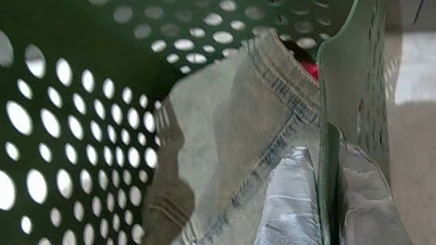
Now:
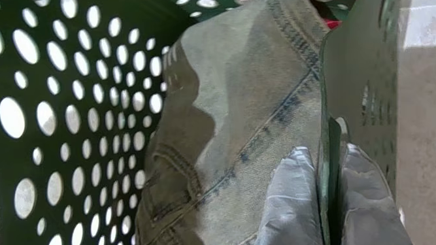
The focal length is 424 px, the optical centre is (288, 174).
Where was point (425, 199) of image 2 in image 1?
[417, 236]
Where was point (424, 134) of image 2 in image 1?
[415, 177]
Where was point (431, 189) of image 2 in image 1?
[422, 227]
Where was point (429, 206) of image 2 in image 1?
[420, 242]
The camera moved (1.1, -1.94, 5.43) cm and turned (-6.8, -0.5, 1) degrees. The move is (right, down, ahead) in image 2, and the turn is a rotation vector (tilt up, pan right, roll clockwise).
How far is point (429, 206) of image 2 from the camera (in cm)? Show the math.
Same point in image 1: (420, 242)
Lens distortion: small
Without the rotation = (420, 242) rotated by (6.8, 0.5, -1) degrees = (423, 189)
Disparity in y = 189 − 206 = -17 px
Pixels from centre = 189 − 174 = 15 px
Depth = (focal length × move down − pixels from centre × move ahead) ÷ disparity = (424 × (-1.94) − 15 × 5.43) ÷ (-17) = (-822.56 − 81.45) ÷ (-17) = -904.01 ÷ (-17) = 53.2 cm
